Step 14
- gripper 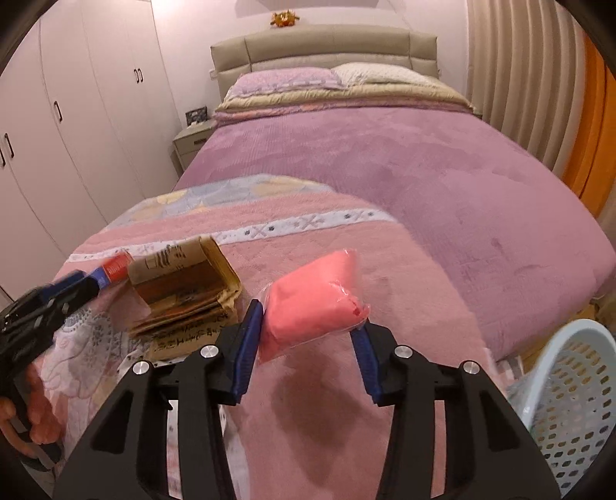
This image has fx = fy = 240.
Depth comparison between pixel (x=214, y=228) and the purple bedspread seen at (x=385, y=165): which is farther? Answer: The purple bedspread seen at (x=385, y=165)
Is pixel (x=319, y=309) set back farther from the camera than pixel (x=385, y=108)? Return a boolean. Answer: False
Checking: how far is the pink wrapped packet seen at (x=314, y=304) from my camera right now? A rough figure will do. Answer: 10cm
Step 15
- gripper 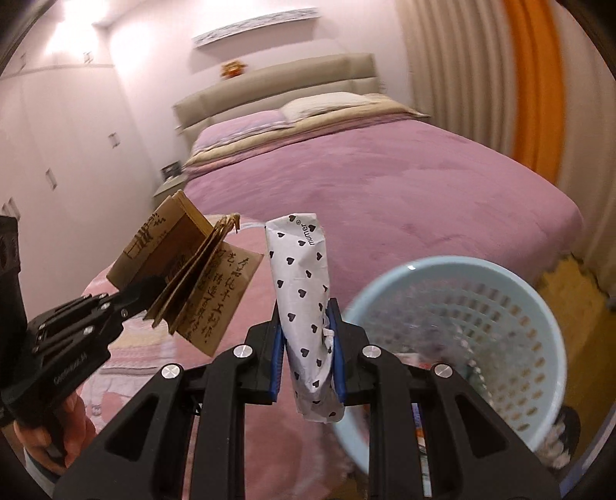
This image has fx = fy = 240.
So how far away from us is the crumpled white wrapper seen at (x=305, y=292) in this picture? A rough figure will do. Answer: 10cm
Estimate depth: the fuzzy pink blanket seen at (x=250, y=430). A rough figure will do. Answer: 16cm
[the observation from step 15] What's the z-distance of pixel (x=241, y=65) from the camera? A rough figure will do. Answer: 158cm
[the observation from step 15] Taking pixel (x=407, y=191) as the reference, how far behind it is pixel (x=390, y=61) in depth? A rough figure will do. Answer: 103cm
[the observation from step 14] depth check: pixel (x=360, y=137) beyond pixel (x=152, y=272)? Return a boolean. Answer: True
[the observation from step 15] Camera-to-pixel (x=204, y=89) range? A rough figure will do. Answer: 160cm
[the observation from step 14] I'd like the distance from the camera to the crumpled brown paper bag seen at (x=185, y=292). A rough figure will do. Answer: 15cm
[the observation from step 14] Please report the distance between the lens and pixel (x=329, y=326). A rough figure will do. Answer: 9cm
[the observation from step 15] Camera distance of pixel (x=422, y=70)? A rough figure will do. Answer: 160cm
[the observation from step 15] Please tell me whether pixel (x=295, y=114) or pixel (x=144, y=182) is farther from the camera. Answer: Pixel (x=144, y=182)
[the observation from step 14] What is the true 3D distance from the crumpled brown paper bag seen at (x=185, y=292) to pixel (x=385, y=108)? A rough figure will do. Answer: 142cm
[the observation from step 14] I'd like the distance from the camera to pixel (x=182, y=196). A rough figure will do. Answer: 29cm
